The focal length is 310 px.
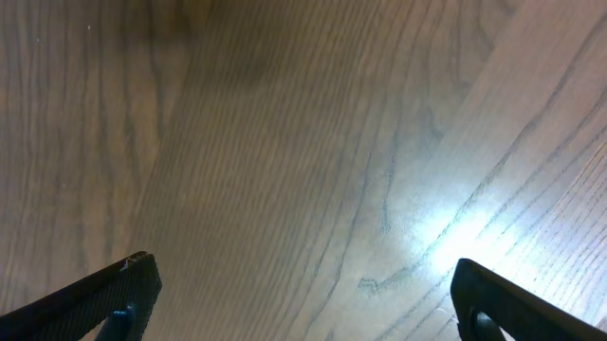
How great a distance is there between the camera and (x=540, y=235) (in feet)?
0.737

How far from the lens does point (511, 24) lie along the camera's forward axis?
19.1cm

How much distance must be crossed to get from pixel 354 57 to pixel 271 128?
73 millimetres

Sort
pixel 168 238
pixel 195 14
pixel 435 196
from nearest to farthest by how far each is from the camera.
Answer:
1. pixel 195 14
2. pixel 435 196
3. pixel 168 238

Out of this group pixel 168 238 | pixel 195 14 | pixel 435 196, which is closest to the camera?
pixel 195 14

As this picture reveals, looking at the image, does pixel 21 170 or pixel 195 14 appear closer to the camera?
pixel 195 14

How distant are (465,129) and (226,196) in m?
0.176

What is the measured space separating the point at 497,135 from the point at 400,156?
6.6 centimetres

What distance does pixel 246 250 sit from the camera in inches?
9.51

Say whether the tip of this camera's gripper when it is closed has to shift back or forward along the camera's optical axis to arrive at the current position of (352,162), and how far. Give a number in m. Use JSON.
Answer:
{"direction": "forward", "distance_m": 0.125}

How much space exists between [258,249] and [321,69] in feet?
0.467

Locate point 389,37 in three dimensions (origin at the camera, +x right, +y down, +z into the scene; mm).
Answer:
(57, -85, 197)

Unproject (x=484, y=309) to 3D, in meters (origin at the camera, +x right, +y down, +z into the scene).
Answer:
(0.047, 0.036, 0.078)

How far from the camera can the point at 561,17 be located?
18.9cm

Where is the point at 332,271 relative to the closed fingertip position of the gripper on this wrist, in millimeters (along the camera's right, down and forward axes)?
(25, 46, 147)

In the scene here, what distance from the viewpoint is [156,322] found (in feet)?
0.869

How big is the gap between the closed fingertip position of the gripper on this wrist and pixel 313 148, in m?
0.133

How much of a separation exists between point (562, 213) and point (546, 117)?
0.072 metres

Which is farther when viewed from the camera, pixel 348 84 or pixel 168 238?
pixel 168 238

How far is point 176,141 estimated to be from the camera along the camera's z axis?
22.3 centimetres

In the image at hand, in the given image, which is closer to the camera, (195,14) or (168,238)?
(195,14)

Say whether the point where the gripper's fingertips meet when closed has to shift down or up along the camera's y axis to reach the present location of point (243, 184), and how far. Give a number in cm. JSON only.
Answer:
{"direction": "up", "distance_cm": 2.4}

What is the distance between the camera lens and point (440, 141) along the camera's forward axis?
0.696 ft

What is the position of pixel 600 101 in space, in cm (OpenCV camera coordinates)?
(19.6, -4.4, 20.0)

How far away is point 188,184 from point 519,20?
24.8cm

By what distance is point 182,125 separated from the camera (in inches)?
8.64

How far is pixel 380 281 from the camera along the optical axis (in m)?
0.242
